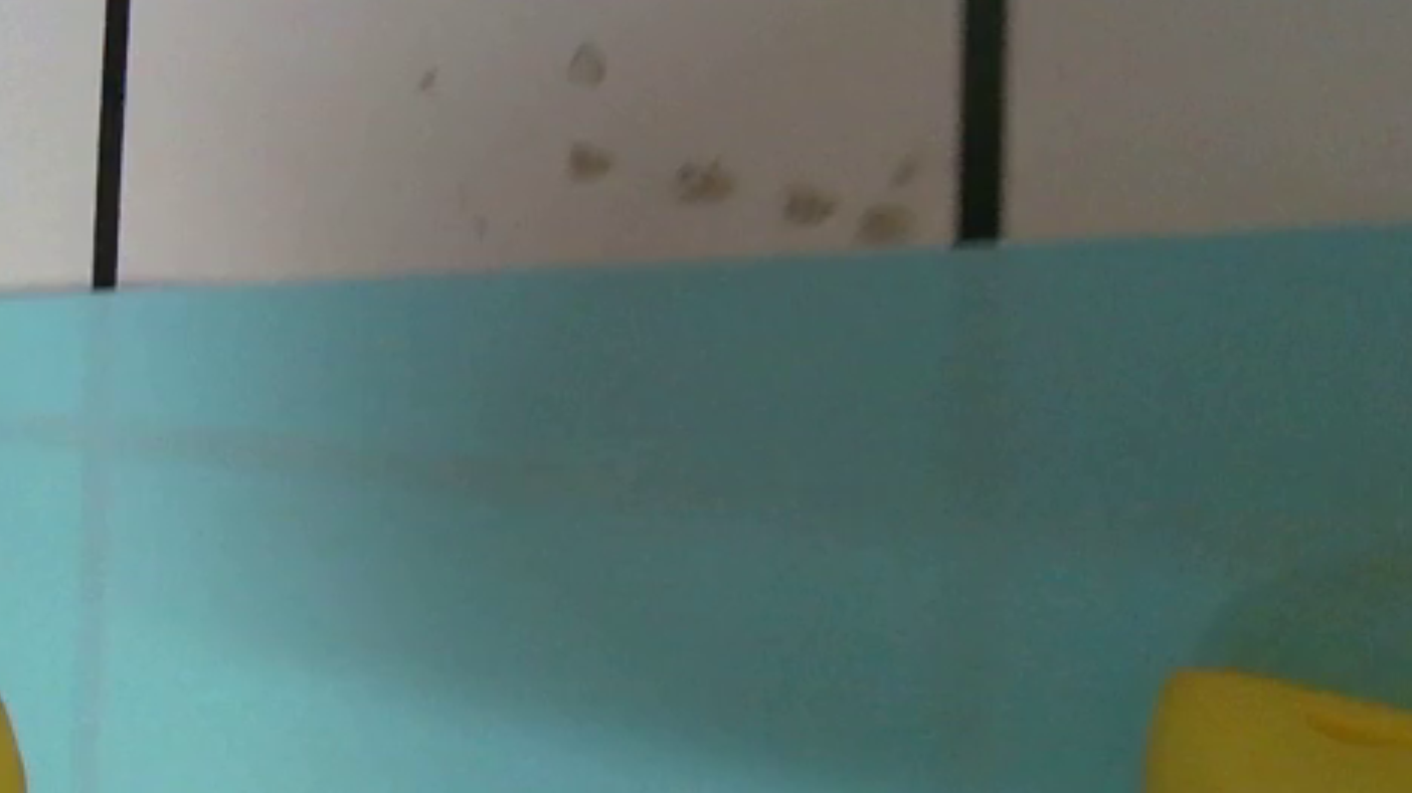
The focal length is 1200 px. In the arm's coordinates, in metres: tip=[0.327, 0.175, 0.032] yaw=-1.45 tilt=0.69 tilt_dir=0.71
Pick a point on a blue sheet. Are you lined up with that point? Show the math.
Blue sheet: at (626, 640)
Going straight down, the gripper lands at: (669, 687)
Gap right in the picture: about -0.005 m
Gap up in the picture: about 0.004 m
Picture right, in the arm's axes = (cos(yaw), sin(yaw)) = (cos(-1.45), sin(-1.45)) = (0.121, -0.993)
Picture up, in the arm's axes = (-sin(yaw), cos(yaw)) = (0.993, 0.121)
Move = gap right * picture right + gap up * picture up = -0.005 * (0.121, -0.993) + 0.004 * (0.993, 0.121) = (0.003, 0.005) m
Target = tip + move = (0.327, 0.175) + (0.003, 0.005) = (0.330, 0.180) m
Length of the move = sqrt(0.003^2 + 0.005^2) = 0.006 m
Lined up (within 0.02 m)? 0.006 < 0.02, so yes
